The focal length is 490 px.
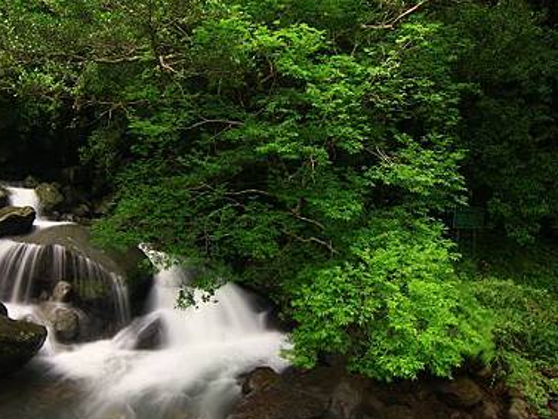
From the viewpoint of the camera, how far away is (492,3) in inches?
391

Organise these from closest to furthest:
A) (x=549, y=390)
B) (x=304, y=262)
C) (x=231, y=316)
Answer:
(x=304, y=262) → (x=549, y=390) → (x=231, y=316)

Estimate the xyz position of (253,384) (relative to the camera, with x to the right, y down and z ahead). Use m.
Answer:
(-0.41, 2.79, 7.78)

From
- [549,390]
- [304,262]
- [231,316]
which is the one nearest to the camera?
[304,262]

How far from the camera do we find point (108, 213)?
10.5 metres

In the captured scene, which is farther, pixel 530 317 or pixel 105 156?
pixel 105 156

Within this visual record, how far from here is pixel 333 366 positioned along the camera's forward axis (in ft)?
26.5

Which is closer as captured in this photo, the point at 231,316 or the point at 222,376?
the point at 222,376

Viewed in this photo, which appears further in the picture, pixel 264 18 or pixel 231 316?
pixel 231 316

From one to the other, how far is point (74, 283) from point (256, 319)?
12.4ft

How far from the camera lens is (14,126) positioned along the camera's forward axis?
14.9 m

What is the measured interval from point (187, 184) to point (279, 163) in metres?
1.46

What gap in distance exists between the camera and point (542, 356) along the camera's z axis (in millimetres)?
8522

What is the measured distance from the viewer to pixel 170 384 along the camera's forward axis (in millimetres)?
7923

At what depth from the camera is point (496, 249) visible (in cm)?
1083

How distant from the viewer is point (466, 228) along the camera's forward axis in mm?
10367

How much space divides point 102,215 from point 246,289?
15.5 feet

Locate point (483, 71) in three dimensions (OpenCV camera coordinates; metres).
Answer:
(3.56, -2.42, 9.38)

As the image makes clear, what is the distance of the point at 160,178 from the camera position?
7.81 metres

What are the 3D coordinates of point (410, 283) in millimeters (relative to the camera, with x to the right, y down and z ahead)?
(1501, 865, 5935)

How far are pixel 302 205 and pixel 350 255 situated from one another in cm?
133

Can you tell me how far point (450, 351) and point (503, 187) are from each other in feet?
16.4

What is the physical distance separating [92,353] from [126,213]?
3.14 meters
